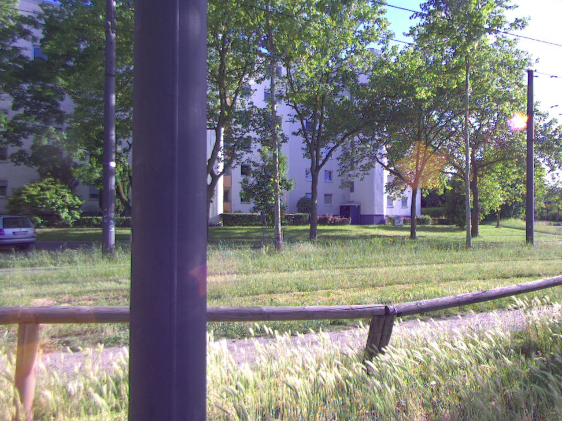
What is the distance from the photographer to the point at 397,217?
46123 mm

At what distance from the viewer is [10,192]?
38741 mm

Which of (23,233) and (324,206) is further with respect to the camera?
(324,206)

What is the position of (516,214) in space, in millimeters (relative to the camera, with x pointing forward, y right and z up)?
(63452, 36667, -683)

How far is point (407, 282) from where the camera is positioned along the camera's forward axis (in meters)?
8.60

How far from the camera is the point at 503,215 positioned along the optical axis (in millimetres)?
61944

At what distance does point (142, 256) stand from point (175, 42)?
10.2 m

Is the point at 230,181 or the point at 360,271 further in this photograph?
the point at 230,181

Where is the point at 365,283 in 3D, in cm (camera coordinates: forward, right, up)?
(829, 165, -137)

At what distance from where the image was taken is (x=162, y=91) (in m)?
1.91

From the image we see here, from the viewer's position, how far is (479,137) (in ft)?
104

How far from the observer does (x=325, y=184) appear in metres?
52.6

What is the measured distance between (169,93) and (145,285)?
6498mm

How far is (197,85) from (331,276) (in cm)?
751

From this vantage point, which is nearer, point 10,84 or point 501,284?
point 501,284

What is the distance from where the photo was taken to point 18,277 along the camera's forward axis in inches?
378

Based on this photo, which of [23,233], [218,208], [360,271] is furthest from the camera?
[218,208]

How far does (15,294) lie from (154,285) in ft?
6.62

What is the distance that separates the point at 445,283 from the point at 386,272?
1584 millimetres

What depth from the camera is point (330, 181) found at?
174ft

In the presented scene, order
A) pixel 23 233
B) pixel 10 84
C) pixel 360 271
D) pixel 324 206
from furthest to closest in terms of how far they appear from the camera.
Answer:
pixel 324 206 → pixel 10 84 → pixel 23 233 → pixel 360 271

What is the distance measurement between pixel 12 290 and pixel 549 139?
106 ft

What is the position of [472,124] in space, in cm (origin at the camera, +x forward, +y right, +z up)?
(3632, 1688, 726)
